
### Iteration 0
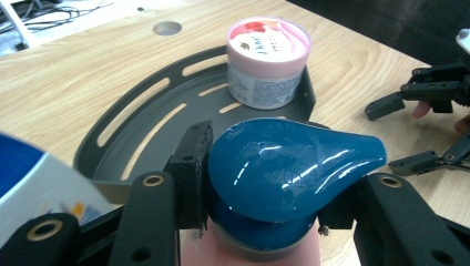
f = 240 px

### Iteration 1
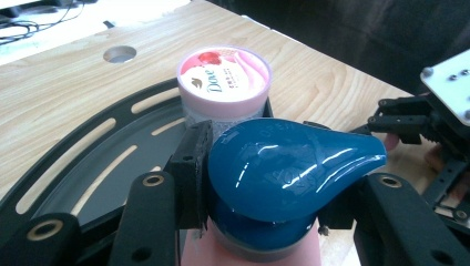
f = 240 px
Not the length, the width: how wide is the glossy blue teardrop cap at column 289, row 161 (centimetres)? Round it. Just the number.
5
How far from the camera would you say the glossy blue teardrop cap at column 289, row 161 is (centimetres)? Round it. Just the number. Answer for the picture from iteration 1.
7
